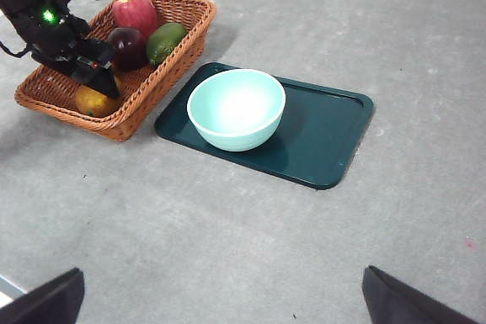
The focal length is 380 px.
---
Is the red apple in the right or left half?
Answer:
Left
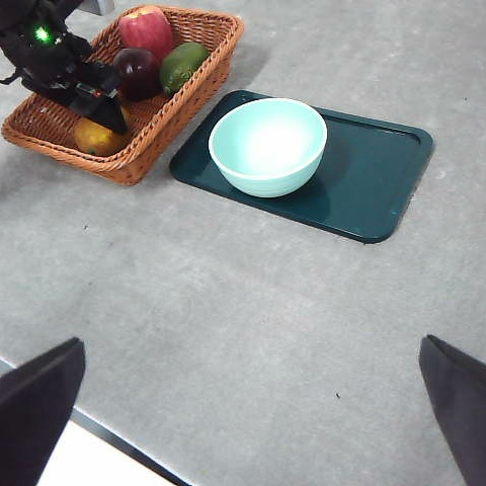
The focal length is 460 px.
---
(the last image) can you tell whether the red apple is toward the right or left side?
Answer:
Left
